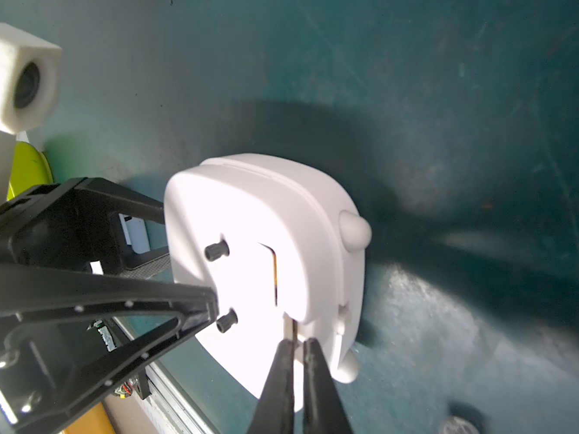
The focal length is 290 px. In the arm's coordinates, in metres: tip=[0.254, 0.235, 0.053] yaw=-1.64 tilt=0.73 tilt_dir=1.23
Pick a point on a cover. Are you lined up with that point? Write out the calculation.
Cover: at (250, 285)
Spot straight below the gripper: (315, 335)
Gap right in the image ≈ -0.027 m
Gap up in the image ≈ 0.011 m
Image right, in the arm's axes = (cos(yaw), sin(yaw)) = (cos(-1.64), sin(-1.64)) = (-0.069, -0.998)
Image up, in the arm's axes = (-sin(yaw), cos(yaw)) = (0.998, -0.069)
Move = gap right × image right + gap up × image up = -0.027 × (-0.069, -0.998) + 0.011 × (0.998, -0.069) = (0.013, 0.026) m
Goal = tip + move = (0.254, 0.235) + (0.013, 0.026) = (0.267, 0.261) m
Length of the move = √(0.013² + 0.026²) = 0.029 m
Lined up (within 0.02 m)? 0.029 ≥ 0.02, so no
